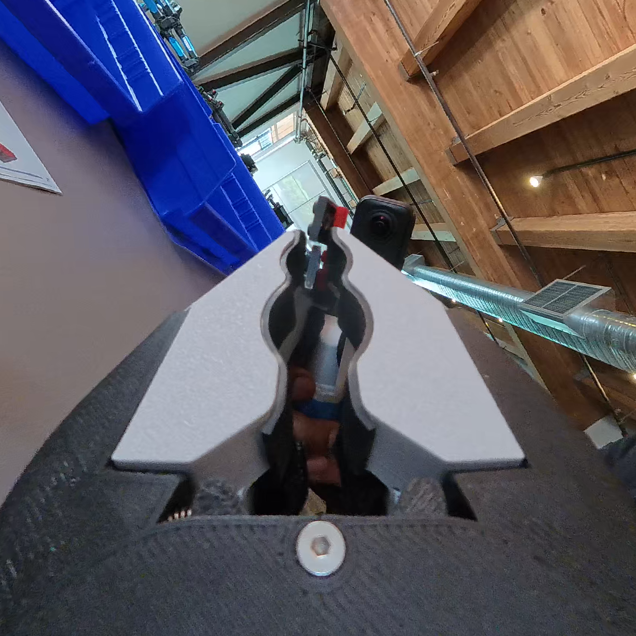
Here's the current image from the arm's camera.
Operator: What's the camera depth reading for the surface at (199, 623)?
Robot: About 48 mm
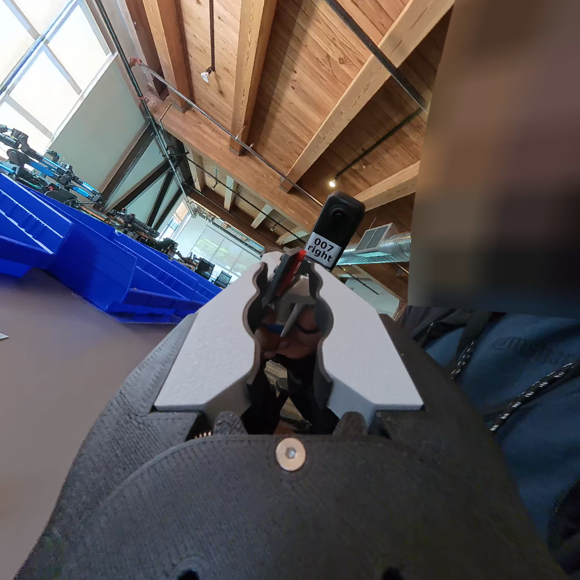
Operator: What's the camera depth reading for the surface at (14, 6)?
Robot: About 2237 mm
